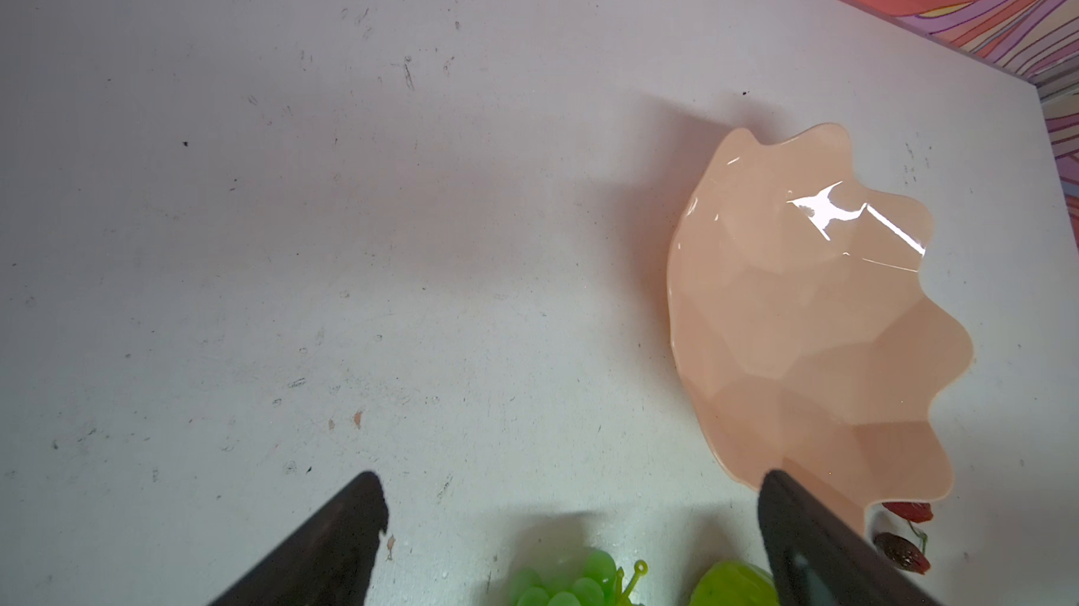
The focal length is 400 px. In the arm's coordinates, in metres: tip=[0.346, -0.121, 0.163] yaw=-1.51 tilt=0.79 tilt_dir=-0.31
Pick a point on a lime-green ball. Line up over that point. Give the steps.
Lime-green ball: pixel (735, 603)
Where the gripper would land: (476, 431)
Offset right in the image ~ 0.141 m
Offset up in the image ~ -0.086 m
Image right, in the arm's axes = (cos(yaw), sin(yaw)) = (cos(-1.51), sin(-1.51)) = (0.061, -0.998)
Image up, in the arm's axes = (-sin(yaw), cos(yaw)) = (0.998, 0.061)
Move = offset right * image right + offset up * image up = 0.141 * (0.061, -0.998) + (-0.086) * (0.998, 0.061) = (-0.077, -0.146) m
Goal = tip + move = (0.346, -0.121) + (-0.077, -0.146) = (0.269, -0.267) m
Length of the move = sqrt((-0.077)**2 + (-0.146)**2) = 0.165 m
Lined up before the move (within 0.02 m)? 0.165 >= 0.02, so no
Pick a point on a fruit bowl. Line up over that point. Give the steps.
Fruit bowl: pixel (817, 352)
Where the gripper would land: (476, 431)
Offset right in the image ~ 0.263 m
Offset up in the image ~ 0.046 m
Image right, in the arm's axes = (cos(yaw), sin(yaw)) = (cos(-1.51), sin(-1.51)) = (0.061, -0.998)
Image up, in the arm's axes = (-sin(yaw), cos(yaw)) = (0.998, 0.061)
Move = offset right * image right + offset up * image up = 0.263 * (0.061, -0.998) + 0.046 * (0.998, 0.061) = (0.062, -0.260) m
Goal = tip + move = (0.346, -0.121) + (0.062, -0.260) = (0.408, -0.381) m
Length of the move = sqrt(0.062**2 + (-0.260)**2) = 0.267 m
Lined up before the move (within 0.02 m)? 0.267 >= 0.02, so no
